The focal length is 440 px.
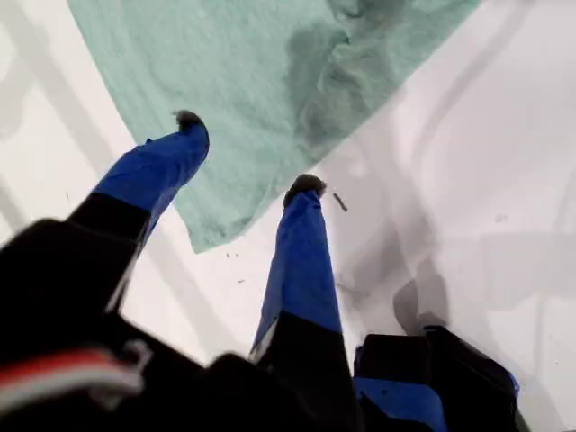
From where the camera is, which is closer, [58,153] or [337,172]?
[337,172]

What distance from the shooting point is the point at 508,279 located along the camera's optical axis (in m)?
0.283

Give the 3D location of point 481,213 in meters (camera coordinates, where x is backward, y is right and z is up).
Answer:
(-0.275, 0.122, 0.002)

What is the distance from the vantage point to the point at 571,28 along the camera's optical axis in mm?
224

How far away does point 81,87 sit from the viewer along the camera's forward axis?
350 mm

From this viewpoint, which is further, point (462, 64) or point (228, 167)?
point (228, 167)

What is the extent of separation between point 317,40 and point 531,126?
133mm

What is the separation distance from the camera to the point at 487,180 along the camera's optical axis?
26.7 centimetres

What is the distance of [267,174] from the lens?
12.64 inches

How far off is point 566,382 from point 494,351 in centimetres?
4.7

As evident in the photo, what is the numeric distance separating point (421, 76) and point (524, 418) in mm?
246

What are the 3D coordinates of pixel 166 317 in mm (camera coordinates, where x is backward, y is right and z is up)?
(-408, -109, -93)

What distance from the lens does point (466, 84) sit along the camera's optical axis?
254 mm

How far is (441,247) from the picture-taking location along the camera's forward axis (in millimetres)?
293

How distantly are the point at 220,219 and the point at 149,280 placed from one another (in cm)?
10.2

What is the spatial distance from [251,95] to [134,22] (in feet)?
0.327

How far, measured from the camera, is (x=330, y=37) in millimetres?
270

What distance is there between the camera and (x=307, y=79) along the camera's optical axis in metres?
0.286

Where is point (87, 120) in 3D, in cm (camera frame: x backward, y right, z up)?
(-36.0, -15.9, 7.8)

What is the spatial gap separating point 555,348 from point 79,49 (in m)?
0.395

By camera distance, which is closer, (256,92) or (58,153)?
(256,92)
